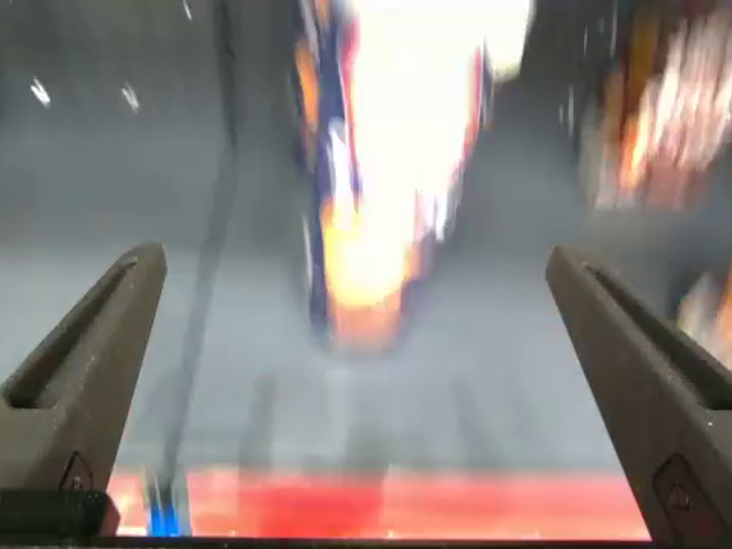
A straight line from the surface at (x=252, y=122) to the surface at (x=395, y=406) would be 26 cm long.
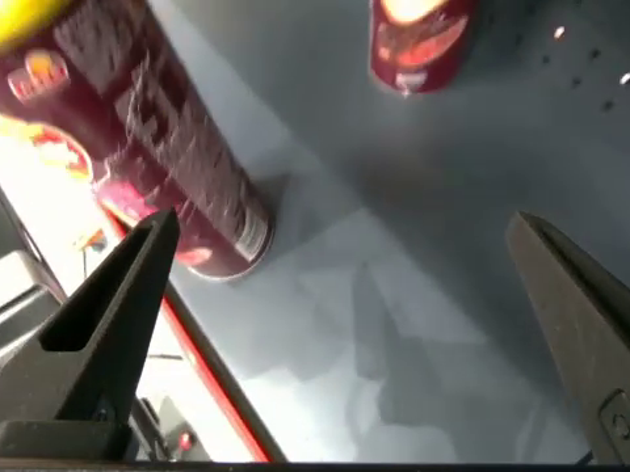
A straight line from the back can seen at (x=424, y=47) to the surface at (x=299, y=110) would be 10 cm long.
